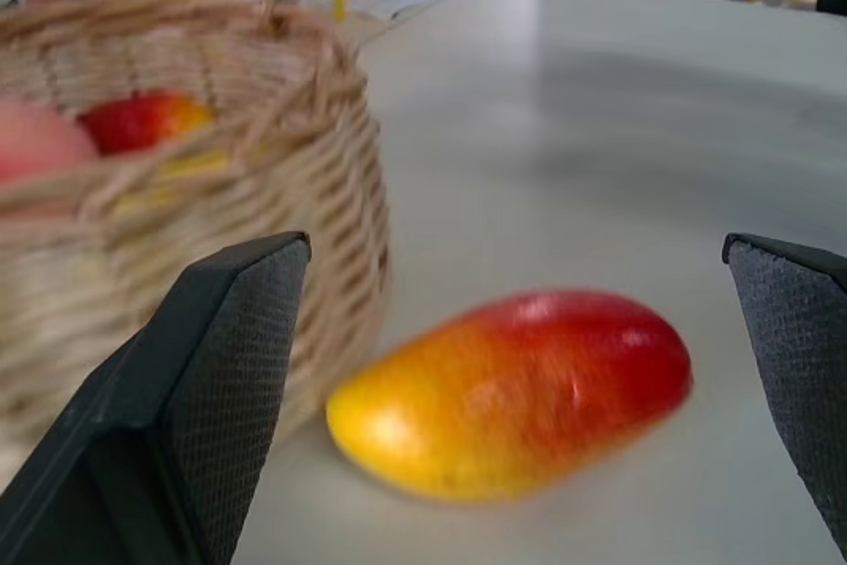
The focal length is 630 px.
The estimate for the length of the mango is ten centimetres.
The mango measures five centimetres across.
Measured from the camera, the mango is seventeen centimetres away.
